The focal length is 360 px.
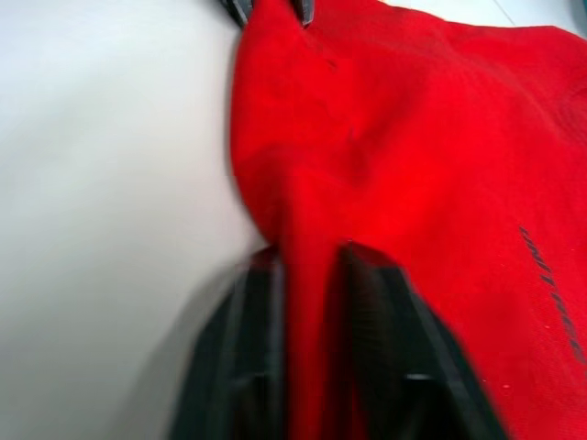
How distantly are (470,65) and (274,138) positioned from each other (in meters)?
0.11

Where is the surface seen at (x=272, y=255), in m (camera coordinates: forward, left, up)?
(0.082, 0.004, -0.009)

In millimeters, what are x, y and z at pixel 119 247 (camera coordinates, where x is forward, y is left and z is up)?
(89, 43, -8)

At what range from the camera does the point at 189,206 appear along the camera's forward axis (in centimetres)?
10.2

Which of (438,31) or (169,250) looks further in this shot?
(438,31)

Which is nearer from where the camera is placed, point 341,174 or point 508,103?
point 341,174

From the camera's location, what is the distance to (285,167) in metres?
0.10

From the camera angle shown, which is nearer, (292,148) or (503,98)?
(292,148)

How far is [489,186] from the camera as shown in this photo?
0.13 meters

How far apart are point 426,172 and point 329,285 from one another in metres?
0.06

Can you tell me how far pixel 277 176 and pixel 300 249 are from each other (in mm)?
24

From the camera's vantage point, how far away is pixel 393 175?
0.12 metres

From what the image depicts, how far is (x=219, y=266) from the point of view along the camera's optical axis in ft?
0.32

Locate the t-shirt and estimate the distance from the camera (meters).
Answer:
(312, 302), 0.080 meters

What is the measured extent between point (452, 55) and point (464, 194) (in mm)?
81

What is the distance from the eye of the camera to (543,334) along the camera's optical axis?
107 mm

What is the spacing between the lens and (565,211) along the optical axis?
14.2cm

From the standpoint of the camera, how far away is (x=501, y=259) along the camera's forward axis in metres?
0.11
